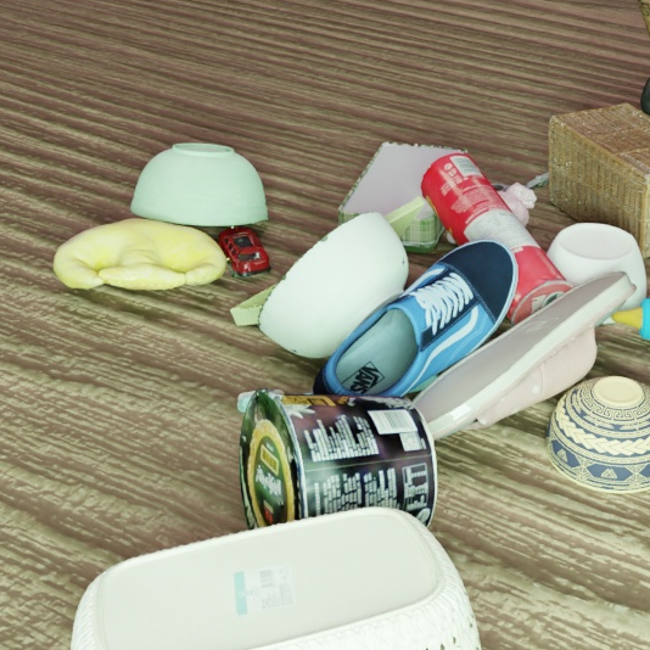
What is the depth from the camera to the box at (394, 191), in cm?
131.3
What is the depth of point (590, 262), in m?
1.12
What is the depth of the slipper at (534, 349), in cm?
96.8
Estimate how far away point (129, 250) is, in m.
1.10
